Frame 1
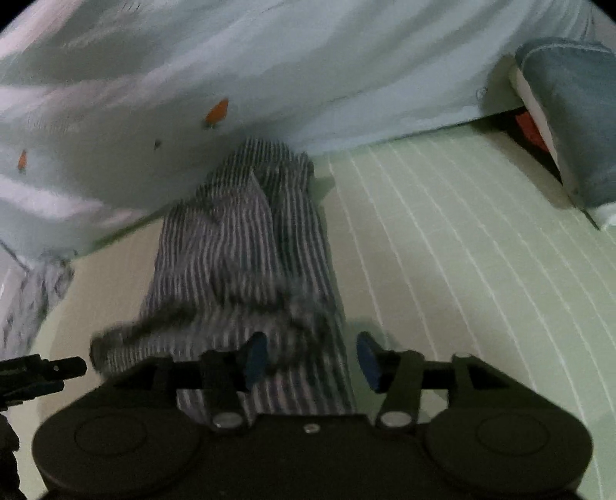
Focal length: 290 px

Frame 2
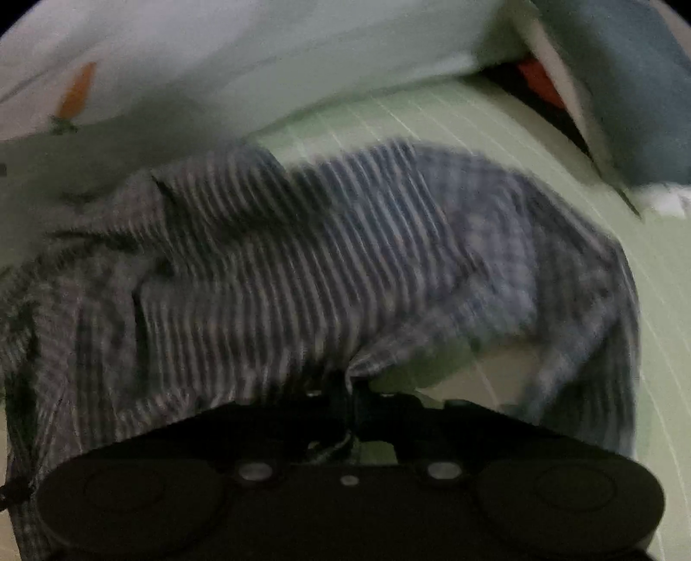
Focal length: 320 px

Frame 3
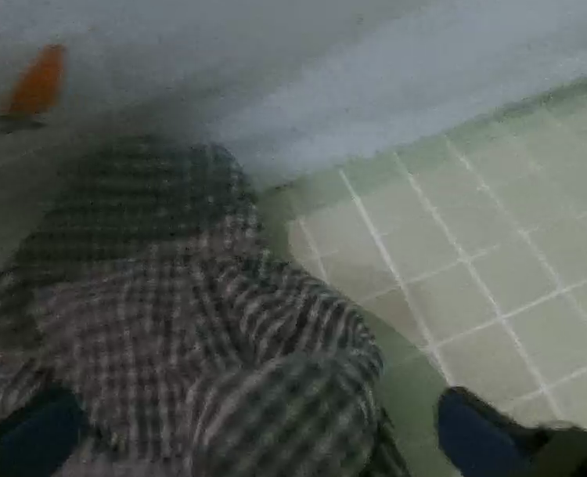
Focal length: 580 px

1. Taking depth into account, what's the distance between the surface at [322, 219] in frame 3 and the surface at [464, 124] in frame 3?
Measured in 3D, the distance from the surface at [322, 219] in frame 3 to the surface at [464, 124] in frame 3 is 0.126 m.
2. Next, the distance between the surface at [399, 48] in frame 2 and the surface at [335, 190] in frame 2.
A string stretched from the surface at [399, 48] in frame 2 to the surface at [335, 190] in frame 2 would measure 0.218 m.
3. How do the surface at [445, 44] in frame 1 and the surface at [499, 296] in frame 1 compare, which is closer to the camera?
Out of the surface at [445, 44] in frame 1 and the surface at [499, 296] in frame 1, closest to the camera is the surface at [499, 296] in frame 1.
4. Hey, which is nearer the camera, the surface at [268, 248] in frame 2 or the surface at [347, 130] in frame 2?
Of the two, the surface at [268, 248] in frame 2 and the surface at [347, 130] in frame 2, the one nearest the camera is the surface at [268, 248] in frame 2.
